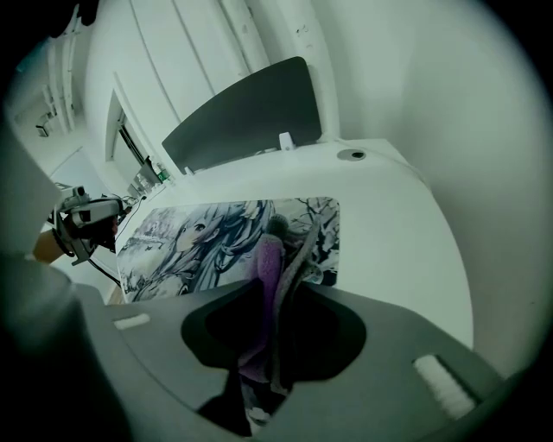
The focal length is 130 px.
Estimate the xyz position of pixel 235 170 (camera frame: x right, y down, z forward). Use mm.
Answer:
(-143, -158, 424)

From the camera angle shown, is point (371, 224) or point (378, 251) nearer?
point (378, 251)

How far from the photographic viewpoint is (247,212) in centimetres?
22.9

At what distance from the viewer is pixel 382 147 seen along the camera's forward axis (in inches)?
10.05

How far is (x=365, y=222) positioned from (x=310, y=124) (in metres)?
0.325

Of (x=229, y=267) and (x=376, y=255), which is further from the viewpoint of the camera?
(x=229, y=267)

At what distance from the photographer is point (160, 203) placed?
53.6 centimetres

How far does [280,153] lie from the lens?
0.402 meters

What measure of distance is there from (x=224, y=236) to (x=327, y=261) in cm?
15.9

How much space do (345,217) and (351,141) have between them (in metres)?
0.308

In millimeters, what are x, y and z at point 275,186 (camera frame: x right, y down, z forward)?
(-4, -60, 261)

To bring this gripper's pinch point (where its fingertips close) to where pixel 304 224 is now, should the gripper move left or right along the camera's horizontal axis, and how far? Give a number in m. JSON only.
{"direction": "right", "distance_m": 0.044}

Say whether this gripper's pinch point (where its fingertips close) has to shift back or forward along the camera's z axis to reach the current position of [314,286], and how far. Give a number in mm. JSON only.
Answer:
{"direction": "back", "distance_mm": 27}

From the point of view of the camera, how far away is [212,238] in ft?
0.687

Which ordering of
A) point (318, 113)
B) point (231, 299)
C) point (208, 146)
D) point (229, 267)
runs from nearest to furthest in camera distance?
point (231, 299) < point (229, 267) < point (318, 113) < point (208, 146)

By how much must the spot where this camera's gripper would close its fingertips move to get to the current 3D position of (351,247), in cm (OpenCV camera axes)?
(8.7, -1.9, 2.2)

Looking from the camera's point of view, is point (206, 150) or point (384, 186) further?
point (206, 150)

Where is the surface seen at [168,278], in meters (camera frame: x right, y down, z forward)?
(-0.186, 0.107, 0.174)

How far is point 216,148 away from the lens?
48.1 centimetres

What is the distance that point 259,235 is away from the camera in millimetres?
183

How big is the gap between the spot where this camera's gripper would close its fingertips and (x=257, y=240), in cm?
7.6

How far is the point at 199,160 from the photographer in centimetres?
56.0

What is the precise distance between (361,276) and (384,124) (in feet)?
1.584

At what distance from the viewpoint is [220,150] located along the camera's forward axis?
0.486 m

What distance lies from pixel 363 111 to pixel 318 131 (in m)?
0.182

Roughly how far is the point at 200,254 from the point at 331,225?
20.5 cm

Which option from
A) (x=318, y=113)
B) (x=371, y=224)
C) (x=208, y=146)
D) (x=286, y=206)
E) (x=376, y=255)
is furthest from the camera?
(x=208, y=146)
